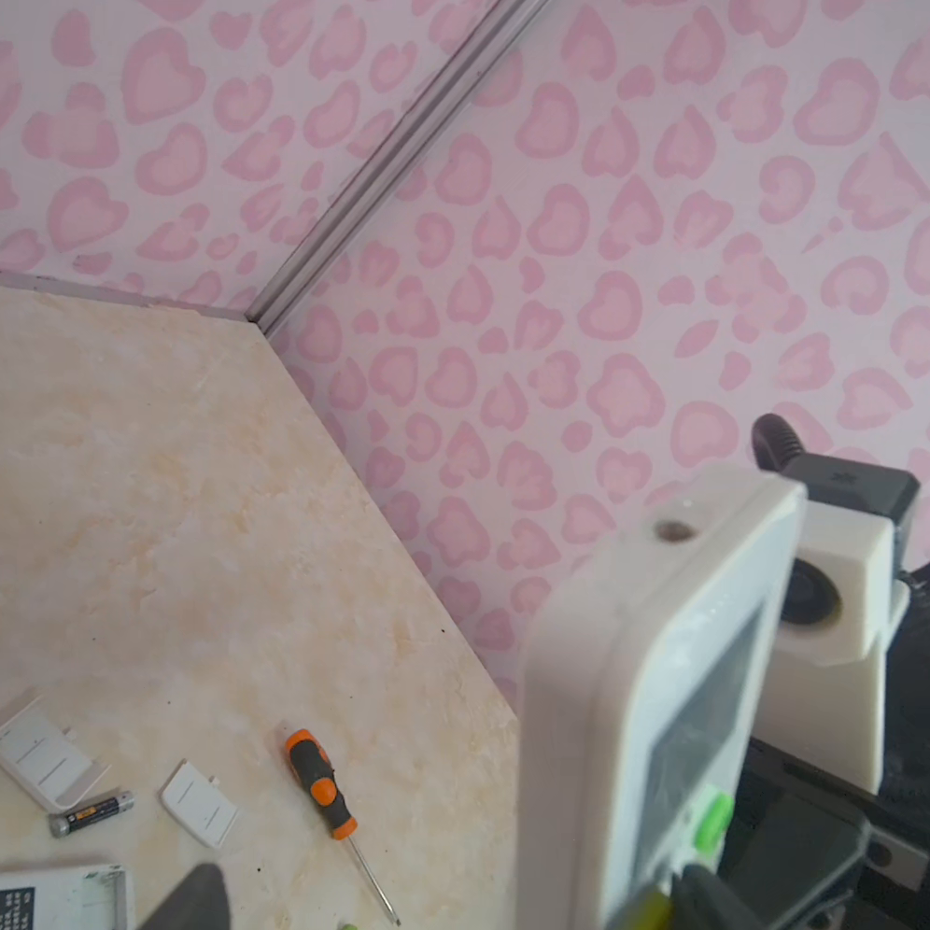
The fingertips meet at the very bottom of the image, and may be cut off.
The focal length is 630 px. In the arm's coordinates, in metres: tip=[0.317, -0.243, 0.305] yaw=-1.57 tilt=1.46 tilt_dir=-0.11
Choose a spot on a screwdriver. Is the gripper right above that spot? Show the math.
Screwdriver: pixel (308, 757)
Where the gripper would land: (437, 904)
Offset right in the image ≈ 0.145 m (measured parallel to the ground, though from here the point appears left of the landing spot)
Offset up in the image ≈ 0.245 m
Image right, in the arm's axes = (cos(yaw), sin(yaw)) = (cos(-1.57), sin(-1.57)) = (0.001, -1.000)
Image up, in the arm's axes = (-sin(yaw), cos(yaw)) = (1.000, 0.001)
Move = offset right × image right + offset up × image up = 0.145 × (0.001, -1.000) + 0.245 × (1.000, 0.001) = (0.245, -0.145) m
New position = tip + move = (0.317, -0.243) + (0.245, -0.145) = (0.562, -0.388) m
Length of the move = √(0.245² + (-0.145)²) = 0.285 m
Lined up (within 0.02 m)? 0.285 ≥ 0.02, so no
